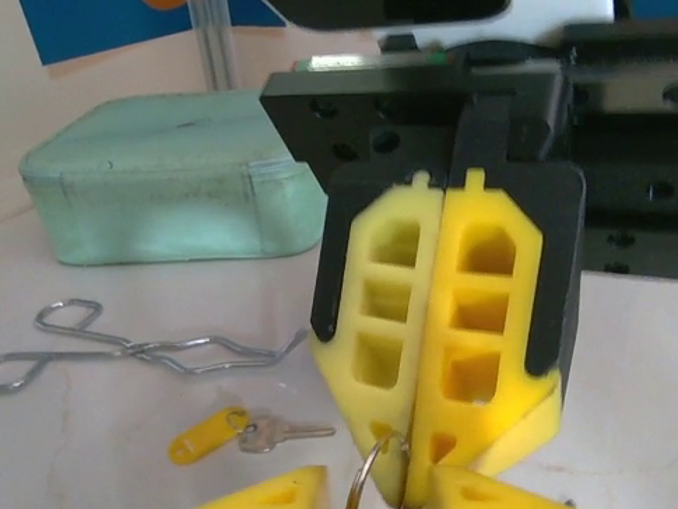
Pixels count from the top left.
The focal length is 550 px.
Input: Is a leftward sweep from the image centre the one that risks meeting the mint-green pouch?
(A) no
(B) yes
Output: (B)
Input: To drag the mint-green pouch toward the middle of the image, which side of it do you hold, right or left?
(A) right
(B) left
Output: (A)
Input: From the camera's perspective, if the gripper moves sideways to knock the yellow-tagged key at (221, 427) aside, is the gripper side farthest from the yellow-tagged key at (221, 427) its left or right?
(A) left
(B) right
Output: (B)
